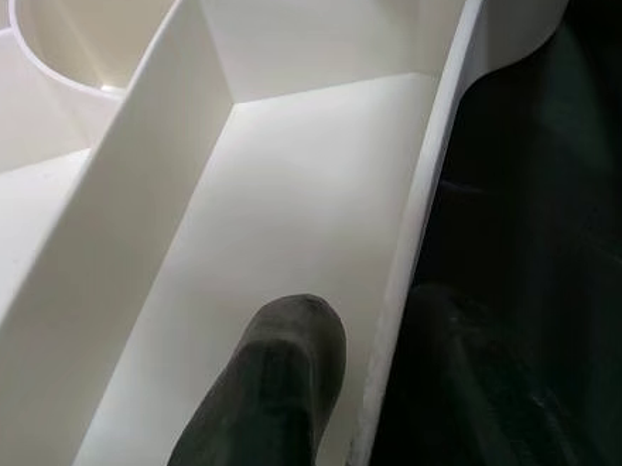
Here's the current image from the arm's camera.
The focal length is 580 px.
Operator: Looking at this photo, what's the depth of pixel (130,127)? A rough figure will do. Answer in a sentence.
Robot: The camera is 15 centimeters from pixel (130,127).
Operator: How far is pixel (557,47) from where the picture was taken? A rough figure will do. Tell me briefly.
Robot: Depth: 15 centimeters.
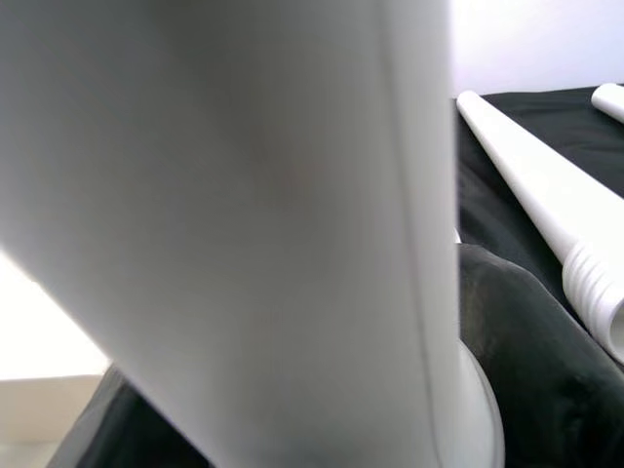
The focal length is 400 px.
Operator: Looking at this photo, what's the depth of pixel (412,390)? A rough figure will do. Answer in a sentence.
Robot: The camera is 6 centimeters from pixel (412,390).
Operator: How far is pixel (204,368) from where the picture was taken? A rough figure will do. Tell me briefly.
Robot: Depth: 6 centimeters.
